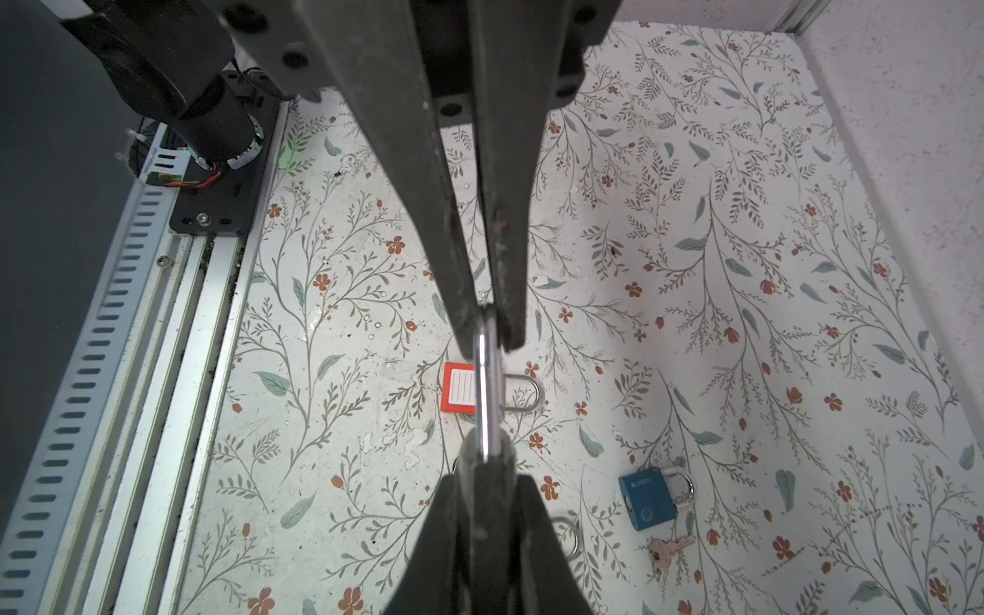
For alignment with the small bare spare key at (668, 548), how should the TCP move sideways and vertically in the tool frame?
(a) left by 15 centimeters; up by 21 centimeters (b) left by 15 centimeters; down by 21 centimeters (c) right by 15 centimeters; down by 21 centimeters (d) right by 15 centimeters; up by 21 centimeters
c

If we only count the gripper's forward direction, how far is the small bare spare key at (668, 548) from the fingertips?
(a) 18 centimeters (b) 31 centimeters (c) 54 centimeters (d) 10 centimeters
d

